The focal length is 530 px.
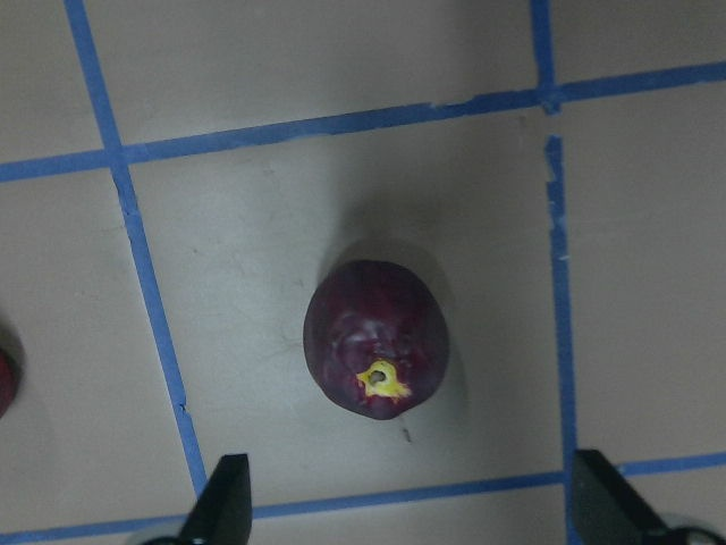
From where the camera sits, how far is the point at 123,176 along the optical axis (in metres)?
0.29

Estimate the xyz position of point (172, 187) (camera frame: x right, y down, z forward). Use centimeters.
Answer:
(-10.7, -4.8, 29.2)

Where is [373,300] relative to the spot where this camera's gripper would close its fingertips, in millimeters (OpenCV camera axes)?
(-9, -45, 86)

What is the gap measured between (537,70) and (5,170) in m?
0.29

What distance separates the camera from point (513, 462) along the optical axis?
342 mm

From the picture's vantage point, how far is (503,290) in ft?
1.01

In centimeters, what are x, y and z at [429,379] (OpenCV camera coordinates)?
(3.0, 4.9, 24.7)

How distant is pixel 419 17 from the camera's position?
0.27 metres

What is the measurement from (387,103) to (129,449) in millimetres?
267

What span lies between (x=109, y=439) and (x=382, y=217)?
0.23 meters

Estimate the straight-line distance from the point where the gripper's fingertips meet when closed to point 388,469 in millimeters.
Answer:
196

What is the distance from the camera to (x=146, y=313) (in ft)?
1.02

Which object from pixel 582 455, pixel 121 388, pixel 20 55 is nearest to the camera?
pixel 582 455

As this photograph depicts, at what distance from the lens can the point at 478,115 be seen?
11.11 inches

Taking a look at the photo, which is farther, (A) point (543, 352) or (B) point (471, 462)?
(B) point (471, 462)

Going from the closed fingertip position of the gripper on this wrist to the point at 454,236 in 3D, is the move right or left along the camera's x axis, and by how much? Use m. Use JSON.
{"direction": "right", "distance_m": 0.038}

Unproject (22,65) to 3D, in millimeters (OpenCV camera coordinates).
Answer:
(-180, -109, 273)

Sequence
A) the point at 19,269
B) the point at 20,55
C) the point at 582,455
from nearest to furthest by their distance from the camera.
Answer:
the point at 582,455, the point at 20,55, the point at 19,269

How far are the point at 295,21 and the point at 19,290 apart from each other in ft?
0.72

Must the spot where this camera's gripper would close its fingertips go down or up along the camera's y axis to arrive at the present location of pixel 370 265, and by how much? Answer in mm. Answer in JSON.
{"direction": "up", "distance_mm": 62}

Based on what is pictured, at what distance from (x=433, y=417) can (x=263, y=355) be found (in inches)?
4.47

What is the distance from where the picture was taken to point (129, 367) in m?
0.32

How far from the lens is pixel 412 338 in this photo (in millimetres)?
242

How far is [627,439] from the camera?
0.34m

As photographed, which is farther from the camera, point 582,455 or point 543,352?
point 543,352

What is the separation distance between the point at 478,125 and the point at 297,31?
10.6cm

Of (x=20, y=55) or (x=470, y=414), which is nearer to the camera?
(x=20, y=55)
